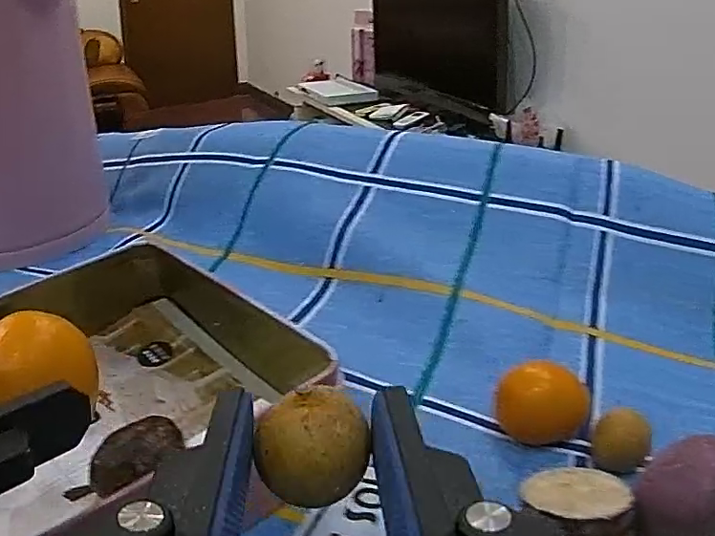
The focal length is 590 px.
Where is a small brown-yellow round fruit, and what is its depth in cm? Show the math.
Location: (313, 438)
Opposite edges: (270, 489), (355, 405)
Span in pixels = √((355 − 270)² + (489 − 405)²) = 120 px
True span ≈ 2.5 cm
Depth = focal length × true span / span in pixels = 590 × 2.5 / 120 = 12.3 cm
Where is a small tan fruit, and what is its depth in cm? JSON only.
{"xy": [621, 438], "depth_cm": 19.9}
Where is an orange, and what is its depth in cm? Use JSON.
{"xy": [541, 403], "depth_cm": 21.8}
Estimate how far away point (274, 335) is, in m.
0.241
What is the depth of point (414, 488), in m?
0.087
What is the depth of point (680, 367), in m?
0.252
